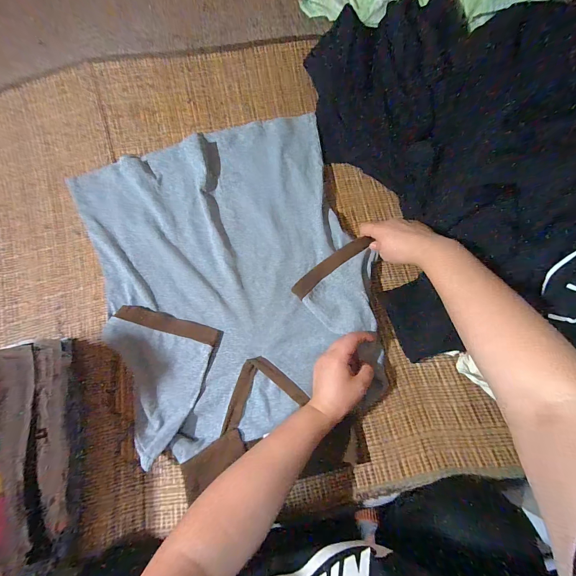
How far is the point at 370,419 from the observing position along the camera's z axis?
1.296ft

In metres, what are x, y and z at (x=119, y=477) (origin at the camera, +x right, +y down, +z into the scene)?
(-0.229, 0.257, 0.379)

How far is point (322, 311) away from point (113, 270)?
34.2 centimetres

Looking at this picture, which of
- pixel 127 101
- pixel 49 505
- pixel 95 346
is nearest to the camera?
pixel 49 505

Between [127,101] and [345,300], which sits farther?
[127,101]

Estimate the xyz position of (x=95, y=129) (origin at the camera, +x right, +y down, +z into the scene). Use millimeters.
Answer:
(-333, -275, 485)

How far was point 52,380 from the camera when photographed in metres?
0.38

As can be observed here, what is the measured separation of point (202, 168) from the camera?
0.46 metres

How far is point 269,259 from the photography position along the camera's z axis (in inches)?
18.26

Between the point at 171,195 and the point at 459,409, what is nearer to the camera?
the point at 459,409

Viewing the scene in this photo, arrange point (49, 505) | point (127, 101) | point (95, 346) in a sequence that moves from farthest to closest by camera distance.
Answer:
point (127, 101) > point (95, 346) > point (49, 505)

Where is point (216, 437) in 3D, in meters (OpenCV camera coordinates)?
(-0.099, 0.206, 0.384)

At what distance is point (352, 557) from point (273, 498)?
94mm

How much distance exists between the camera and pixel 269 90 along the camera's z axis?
0.50 m

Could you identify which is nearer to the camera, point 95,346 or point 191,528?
point 191,528

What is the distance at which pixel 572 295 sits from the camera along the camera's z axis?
0.29 m

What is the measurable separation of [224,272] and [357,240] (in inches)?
8.63

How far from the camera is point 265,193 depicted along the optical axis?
1.586 ft

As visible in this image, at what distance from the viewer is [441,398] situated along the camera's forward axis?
0.39m

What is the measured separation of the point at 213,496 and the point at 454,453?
0.987ft

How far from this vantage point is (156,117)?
1.600 ft

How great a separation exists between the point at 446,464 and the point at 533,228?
31.2 centimetres

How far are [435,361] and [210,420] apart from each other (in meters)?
0.34
